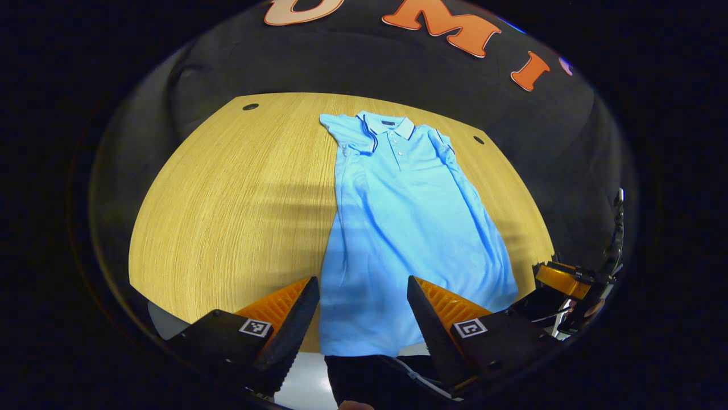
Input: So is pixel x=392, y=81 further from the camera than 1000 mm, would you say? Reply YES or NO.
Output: NO.
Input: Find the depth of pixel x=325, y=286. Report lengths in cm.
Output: 21.9 cm.
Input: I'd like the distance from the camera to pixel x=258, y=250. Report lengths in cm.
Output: 22.6 cm.
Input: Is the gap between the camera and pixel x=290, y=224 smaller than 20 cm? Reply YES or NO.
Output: NO.
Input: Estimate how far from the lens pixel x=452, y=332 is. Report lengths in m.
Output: 0.065 m.
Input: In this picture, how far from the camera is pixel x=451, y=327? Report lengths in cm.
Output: 6.9 cm.
